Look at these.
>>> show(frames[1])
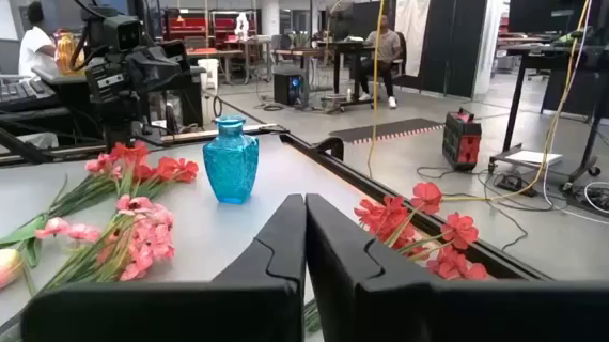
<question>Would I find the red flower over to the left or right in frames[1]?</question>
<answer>right</answer>
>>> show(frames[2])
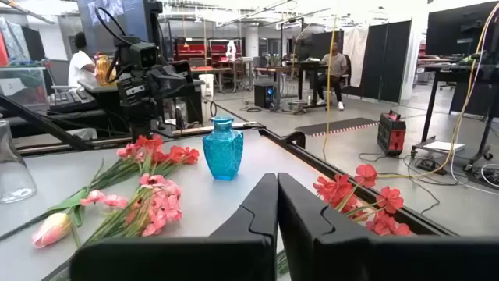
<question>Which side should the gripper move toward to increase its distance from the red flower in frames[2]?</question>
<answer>left</answer>
